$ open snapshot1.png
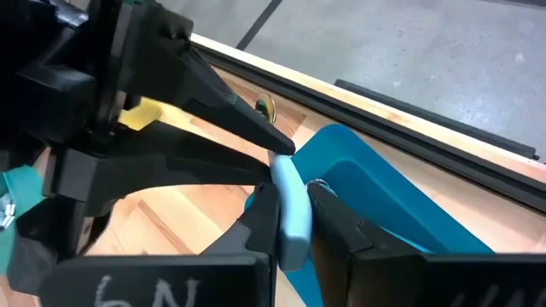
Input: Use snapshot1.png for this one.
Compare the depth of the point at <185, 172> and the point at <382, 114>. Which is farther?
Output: The point at <382, 114>
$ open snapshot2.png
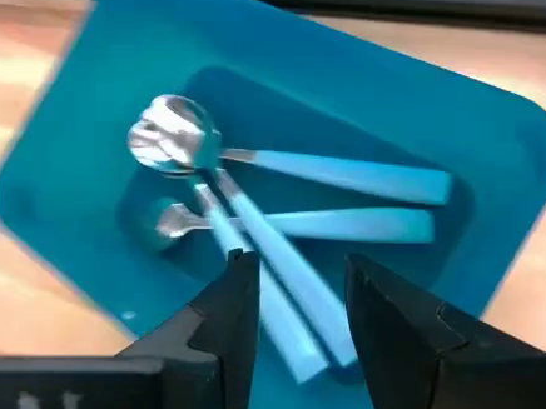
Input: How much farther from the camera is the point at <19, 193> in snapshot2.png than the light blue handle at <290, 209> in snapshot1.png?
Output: 89 millimeters
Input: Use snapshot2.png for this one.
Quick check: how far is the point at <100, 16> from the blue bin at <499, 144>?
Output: 165 millimeters
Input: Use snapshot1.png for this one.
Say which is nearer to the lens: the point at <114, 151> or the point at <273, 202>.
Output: The point at <273, 202>
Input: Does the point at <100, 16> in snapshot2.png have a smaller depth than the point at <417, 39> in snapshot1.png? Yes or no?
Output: Yes
